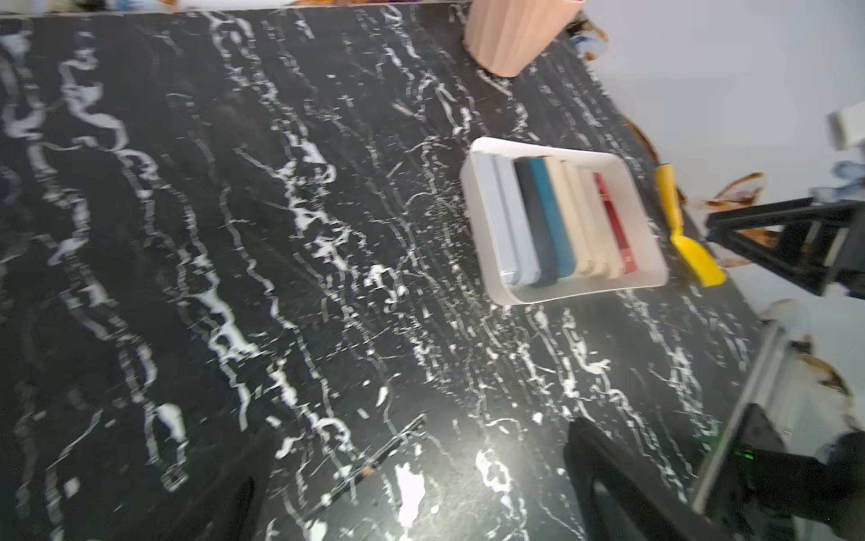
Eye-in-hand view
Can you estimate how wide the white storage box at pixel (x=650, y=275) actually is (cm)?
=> 18
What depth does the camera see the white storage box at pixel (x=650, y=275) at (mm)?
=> 400
